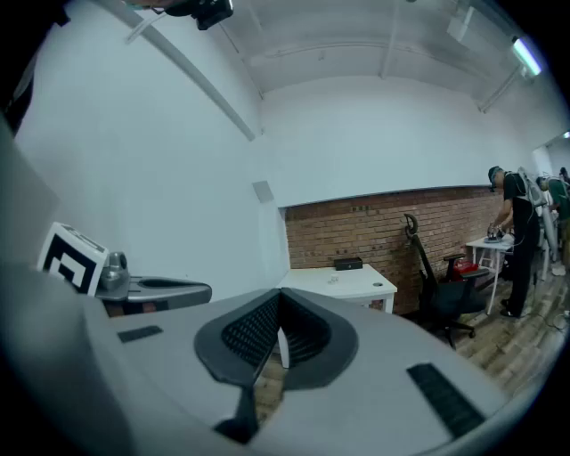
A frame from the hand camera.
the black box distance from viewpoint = 110.5 centimeters
